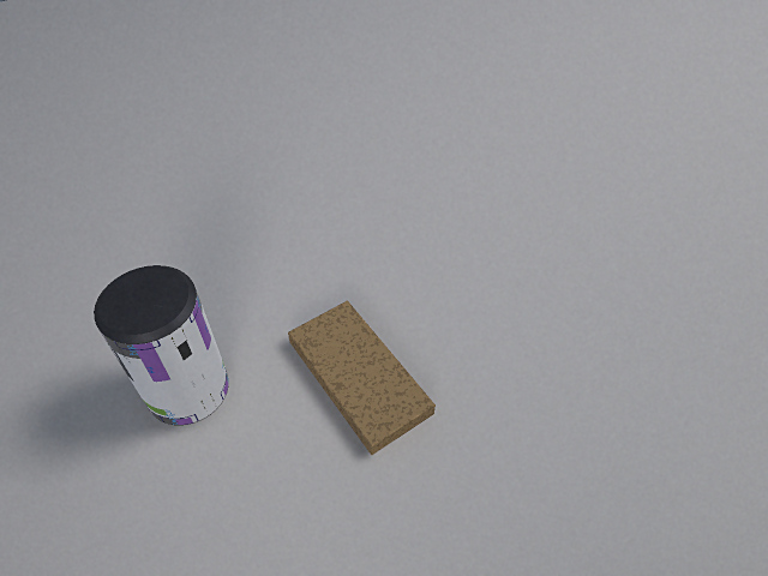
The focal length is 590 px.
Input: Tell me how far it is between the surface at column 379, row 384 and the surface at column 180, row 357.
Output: roughly 16 cm
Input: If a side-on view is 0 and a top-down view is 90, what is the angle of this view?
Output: roughly 51°
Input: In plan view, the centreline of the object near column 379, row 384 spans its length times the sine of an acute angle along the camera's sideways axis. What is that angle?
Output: roughly 36°
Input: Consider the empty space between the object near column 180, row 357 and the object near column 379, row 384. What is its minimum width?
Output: roughly 6 cm
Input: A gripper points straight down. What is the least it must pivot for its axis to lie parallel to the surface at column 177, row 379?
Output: roughly 0°
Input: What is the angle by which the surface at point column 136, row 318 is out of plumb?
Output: roughly 90°
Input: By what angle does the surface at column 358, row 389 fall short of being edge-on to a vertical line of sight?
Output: roughly 90°
